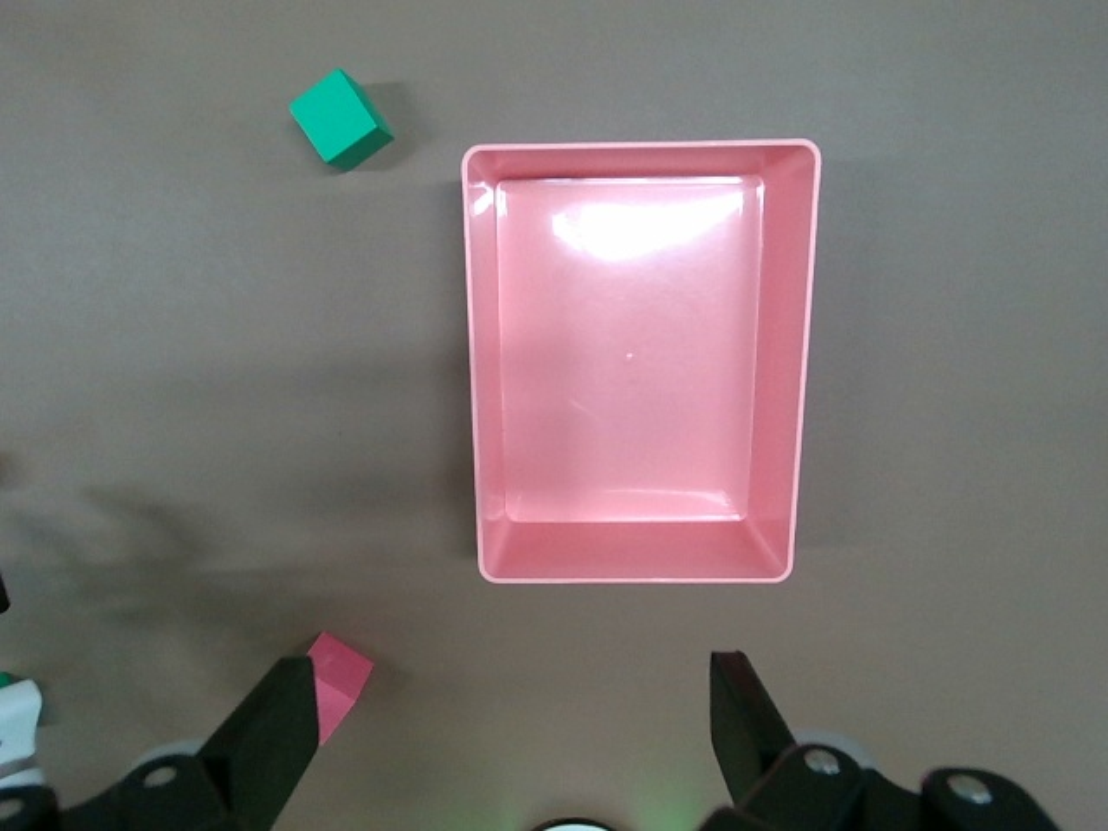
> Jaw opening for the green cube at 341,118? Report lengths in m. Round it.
0.06
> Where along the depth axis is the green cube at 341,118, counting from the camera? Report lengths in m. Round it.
0.49
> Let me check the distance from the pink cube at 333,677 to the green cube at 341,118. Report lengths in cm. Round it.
48
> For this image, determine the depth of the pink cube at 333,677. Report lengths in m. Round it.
0.61
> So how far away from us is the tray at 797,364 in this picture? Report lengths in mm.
480
